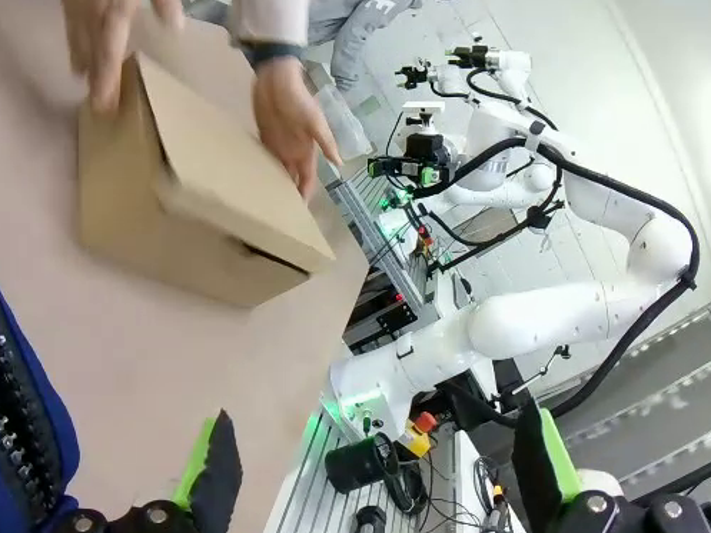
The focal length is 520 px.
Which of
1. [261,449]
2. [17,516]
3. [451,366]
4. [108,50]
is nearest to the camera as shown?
[17,516]

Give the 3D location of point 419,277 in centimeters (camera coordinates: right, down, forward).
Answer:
(28.3, 5.0, 226.6)

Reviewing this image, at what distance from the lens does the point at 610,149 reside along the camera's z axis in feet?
10.596

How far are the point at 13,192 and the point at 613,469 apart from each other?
11.249 feet

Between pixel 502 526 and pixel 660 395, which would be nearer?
pixel 502 526

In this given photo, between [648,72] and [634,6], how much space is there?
1.675ft

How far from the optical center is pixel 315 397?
0.623 metres

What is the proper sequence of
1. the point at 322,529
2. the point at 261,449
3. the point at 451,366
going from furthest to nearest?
the point at 451,366 > the point at 322,529 > the point at 261,449

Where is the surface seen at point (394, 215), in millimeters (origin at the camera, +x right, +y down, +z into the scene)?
(160, -213, 2133)

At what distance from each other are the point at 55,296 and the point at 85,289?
1.27 inches

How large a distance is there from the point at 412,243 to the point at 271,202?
1.682 m

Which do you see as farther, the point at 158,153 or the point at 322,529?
the point at 322,529

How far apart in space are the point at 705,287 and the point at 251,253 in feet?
13.518

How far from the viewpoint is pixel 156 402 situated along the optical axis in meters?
0.383

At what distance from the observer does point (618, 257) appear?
3485 millimetres

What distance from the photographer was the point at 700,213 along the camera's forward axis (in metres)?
3.223

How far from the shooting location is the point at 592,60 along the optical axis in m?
3.025

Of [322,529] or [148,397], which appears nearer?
[148,397]

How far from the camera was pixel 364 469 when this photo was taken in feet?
2.702

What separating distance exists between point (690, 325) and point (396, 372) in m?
3.711

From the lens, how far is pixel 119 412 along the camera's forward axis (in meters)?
0.343

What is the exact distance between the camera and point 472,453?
125.4cm

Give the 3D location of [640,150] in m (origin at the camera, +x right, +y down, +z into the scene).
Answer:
(1.996, -0.807, 3.194)
